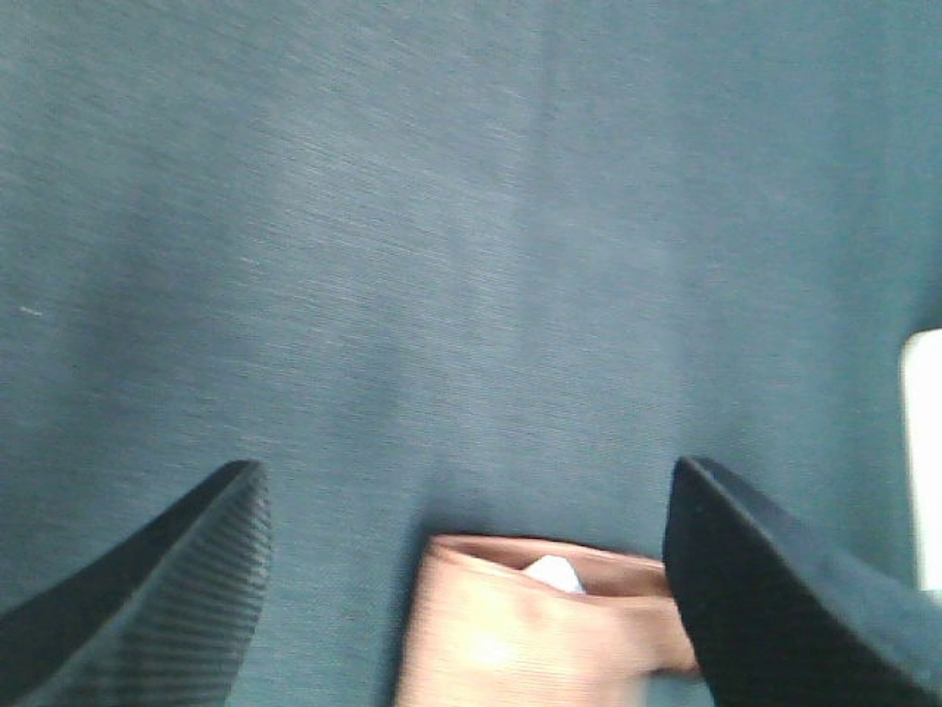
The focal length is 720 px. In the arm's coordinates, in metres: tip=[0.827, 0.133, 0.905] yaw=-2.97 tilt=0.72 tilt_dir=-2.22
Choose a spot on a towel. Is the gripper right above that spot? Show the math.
Towel: pixel (555, 573)
Spot straight below the gripper: (201, 447)
Error right in the picture ~ 0.144 m
Error up in the picture ~ -0.055 m
Picture right, in the arm's axes = (cos(yaw), sin(yaw)) = (cos(-2.97), sin(-2.97)) = (-0.985, -0.171)
Picture up, in the arm's axes = (-sin(yaw), cos(yaw)) = (0.171, -0.985)
Move = error right * picture right + error up * picture up = 0.144 * (-0.985, -0.171) + (-0.055) * (0.171, -0.985) = (-0.151, 0.030) m
Goal = tip + move = (0.827, 0.133) + (-0.151, 0.030) = (0.676, 0.163) m
Distance to move = sqrt((-0.151)**2 + 0.030**2) = 0.154 m
Lined up (within 0.02 m)? 0.154 >= 0.02, so no
